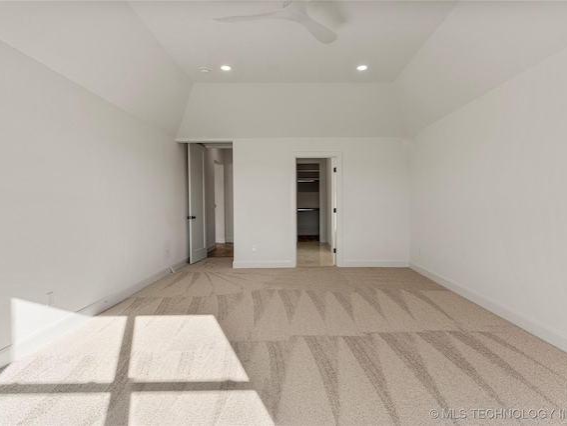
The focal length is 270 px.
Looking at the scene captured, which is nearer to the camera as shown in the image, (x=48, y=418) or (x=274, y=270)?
(x=48, y=418)

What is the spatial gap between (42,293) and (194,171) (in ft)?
11.6

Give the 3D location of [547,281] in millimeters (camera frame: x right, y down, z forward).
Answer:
(2326, 601, 2321)

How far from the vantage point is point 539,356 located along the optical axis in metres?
2.06

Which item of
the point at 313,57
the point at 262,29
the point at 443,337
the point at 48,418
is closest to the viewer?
the point at 48,418

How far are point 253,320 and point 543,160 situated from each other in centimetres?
311

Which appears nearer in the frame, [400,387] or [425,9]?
[400,387]

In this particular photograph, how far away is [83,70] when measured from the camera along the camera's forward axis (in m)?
2.77

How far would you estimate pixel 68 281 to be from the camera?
9.03ft

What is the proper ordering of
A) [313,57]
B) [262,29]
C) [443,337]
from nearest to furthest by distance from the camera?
[443,337]
[262,29]
[313,57]

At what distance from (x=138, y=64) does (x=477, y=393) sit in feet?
14.4

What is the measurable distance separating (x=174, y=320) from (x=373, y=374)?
203 cm

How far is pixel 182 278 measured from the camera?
453cm

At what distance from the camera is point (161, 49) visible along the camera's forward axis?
333cm

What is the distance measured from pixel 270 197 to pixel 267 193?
3.8 inches

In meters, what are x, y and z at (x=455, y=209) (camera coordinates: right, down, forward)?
(2.38, -0.05, 3.68)

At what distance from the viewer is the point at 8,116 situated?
7.15 ft

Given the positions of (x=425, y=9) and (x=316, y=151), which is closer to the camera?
(x=425, y=9)

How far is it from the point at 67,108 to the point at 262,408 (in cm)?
314

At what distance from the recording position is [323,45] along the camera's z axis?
3211mm

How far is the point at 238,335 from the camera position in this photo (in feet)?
8.28

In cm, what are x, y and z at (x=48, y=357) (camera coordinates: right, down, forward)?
(-186, 114, 223)

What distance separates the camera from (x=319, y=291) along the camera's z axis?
12.4ft
